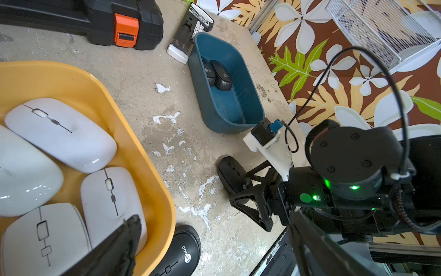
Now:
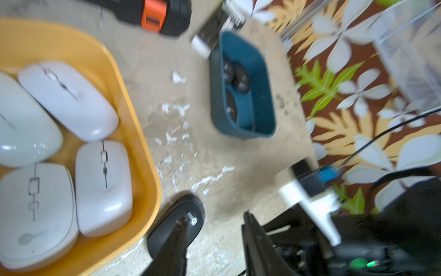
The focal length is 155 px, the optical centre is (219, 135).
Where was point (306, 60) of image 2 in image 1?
[276, 48]
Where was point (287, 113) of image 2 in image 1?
[270, 100]
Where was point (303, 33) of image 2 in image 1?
[269, 23]
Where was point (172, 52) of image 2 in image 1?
[151, 64]
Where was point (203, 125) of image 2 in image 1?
[196, 128]
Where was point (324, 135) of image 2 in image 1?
[307, 113]
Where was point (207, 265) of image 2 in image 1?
[229, 260]
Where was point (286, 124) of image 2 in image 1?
[271, 110]
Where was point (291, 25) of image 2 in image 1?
[256, 18]
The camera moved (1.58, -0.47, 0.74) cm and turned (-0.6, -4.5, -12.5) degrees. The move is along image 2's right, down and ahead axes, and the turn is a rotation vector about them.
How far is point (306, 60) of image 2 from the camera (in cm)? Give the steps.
In image 1: (276, 48)
Lens distortion: small, but non-square pixels can throw off triangulation
Estimated depth ≈ 71.0 cm
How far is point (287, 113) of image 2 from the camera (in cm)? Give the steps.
In image 1: (270, 100)
Lens distortion: small
Without the rotation = (270, 100) rotated by (0.6, 4.5, 12.5) degrees = (291, 111)
Shift in x = 291 − 287 = 4 px, too small to triangulate
Estimated depth ≈ 56.6 cm
